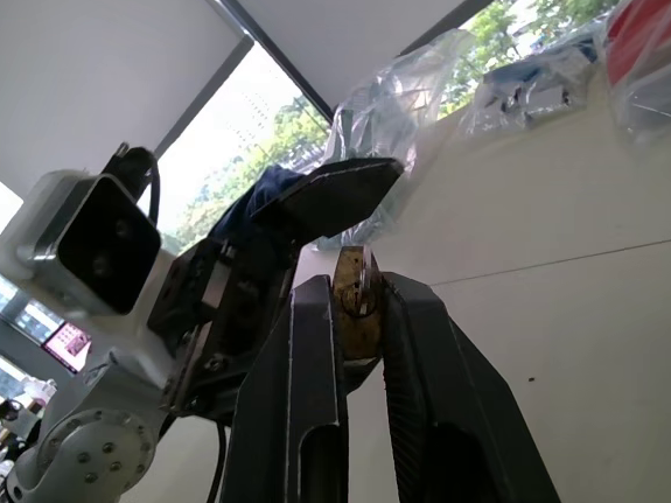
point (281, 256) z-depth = 18.3 cm
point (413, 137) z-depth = 60.2 cm
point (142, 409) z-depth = 21.7 cm
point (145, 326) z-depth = 16.9 cm
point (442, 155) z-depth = 53.8 cm
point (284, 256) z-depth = 18.3 cm
